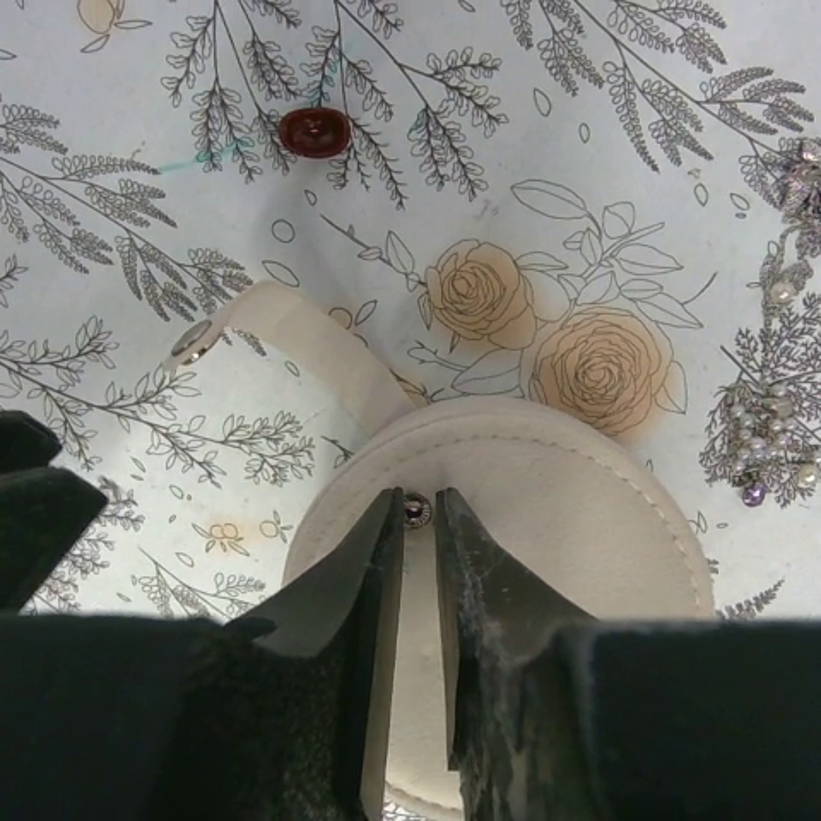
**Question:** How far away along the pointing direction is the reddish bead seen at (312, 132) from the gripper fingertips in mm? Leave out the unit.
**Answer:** 80

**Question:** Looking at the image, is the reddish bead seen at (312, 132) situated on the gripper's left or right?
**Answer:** left

